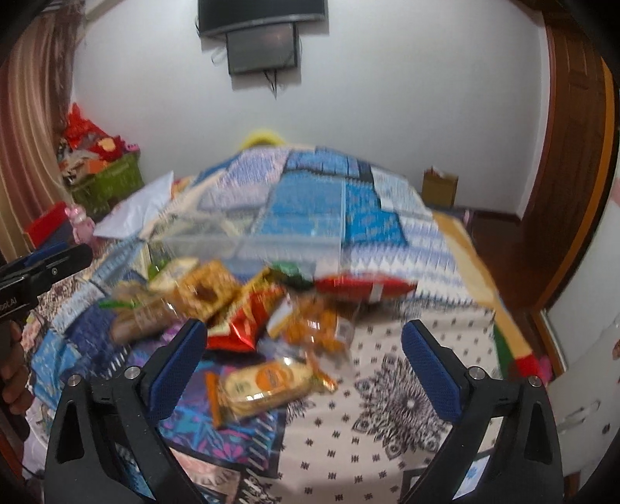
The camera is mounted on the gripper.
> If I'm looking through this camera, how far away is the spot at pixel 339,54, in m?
0.971 m
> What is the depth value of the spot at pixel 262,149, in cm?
67.8 cm
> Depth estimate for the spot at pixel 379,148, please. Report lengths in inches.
52.3 in
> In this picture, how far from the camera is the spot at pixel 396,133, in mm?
1253 mm
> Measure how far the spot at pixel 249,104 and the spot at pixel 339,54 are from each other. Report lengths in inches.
24.1 in
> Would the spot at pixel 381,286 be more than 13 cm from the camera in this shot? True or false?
true
